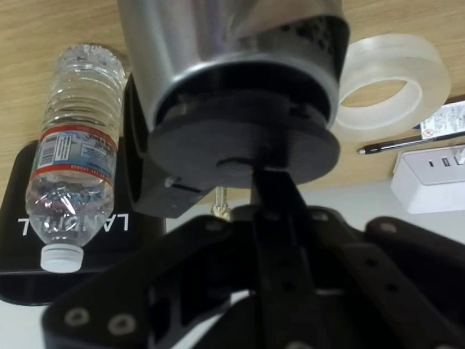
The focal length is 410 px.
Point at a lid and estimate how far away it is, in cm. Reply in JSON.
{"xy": [62, 255], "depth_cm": 29.0}
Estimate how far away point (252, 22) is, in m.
0.154
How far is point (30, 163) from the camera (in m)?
0.480
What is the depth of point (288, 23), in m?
0.153
